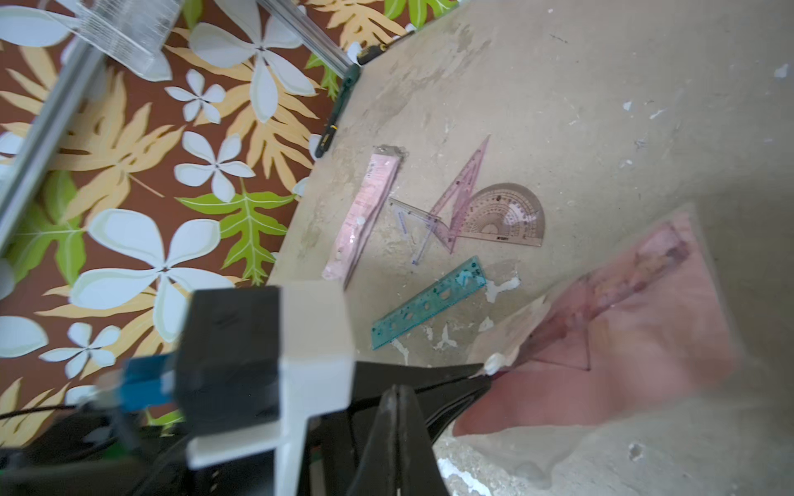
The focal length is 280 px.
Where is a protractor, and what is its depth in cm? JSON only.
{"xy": [503, 215], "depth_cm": 26.6}
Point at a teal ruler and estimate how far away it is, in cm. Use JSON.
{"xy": [450, 290], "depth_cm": 28.2}
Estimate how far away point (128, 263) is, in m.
0.549
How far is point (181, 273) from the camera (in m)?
0.606
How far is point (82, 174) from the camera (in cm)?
49.3
